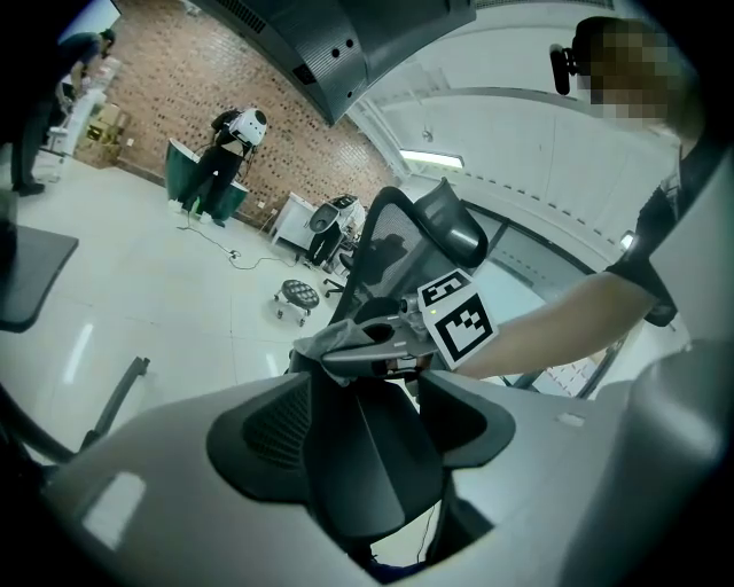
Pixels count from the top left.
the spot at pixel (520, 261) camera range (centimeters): 225.0
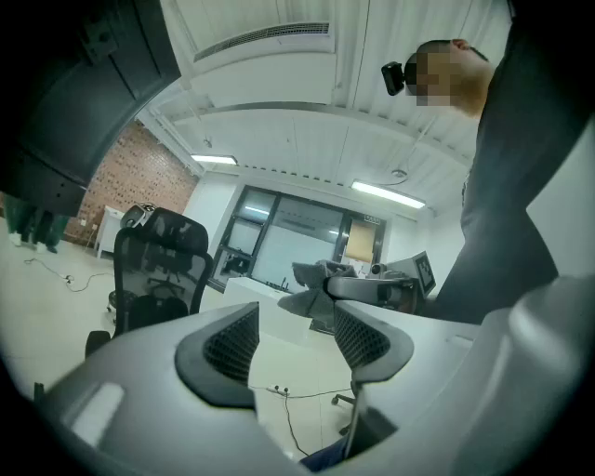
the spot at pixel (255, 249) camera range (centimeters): 315.1
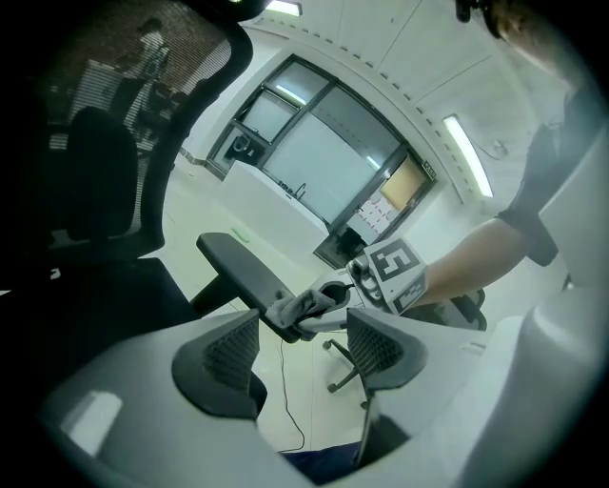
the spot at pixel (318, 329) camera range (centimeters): 17.6
